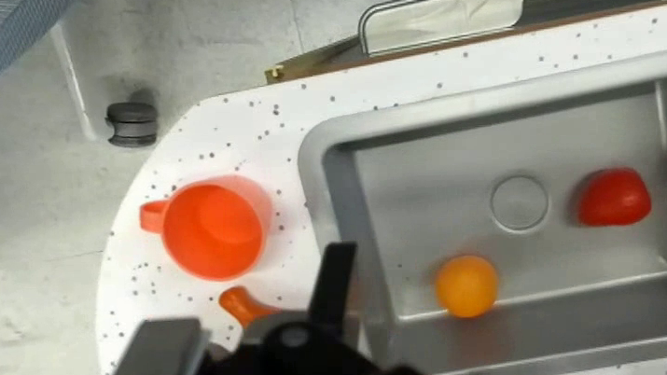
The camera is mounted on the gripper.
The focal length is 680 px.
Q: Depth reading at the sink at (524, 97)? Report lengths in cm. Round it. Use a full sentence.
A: From where the picture was taken, the sink at (524, 97) is about 35 cm away.
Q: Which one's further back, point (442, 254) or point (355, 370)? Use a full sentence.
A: Between point (442, 254) and point (355, 370), the greater distance from the camera belongs to point (442, 254).
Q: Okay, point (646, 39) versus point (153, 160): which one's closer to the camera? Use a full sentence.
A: In this photo, of point (646, 39) and point (153, 160), the one closer to the camera is point (646, 39).
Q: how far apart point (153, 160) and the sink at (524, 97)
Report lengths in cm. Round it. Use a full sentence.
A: The segment joining point (153, 160) and the sink at (524, 97) has a length of 22 cm.
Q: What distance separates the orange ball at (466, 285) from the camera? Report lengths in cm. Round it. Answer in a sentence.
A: The camera's distance to the orange ball at (466, 285) comes out to 43 cm.
